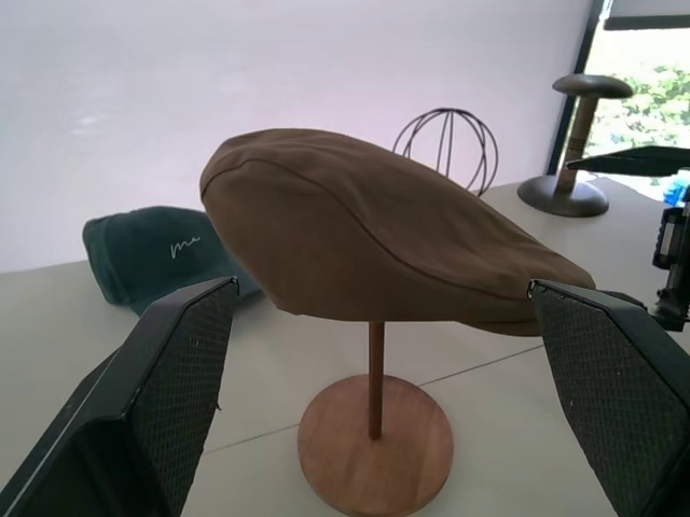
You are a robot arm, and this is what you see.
how long is the brown cap near (348,231) actually, not in the image
Report lengths in inches.
Answer: Probably 6.5 inches.
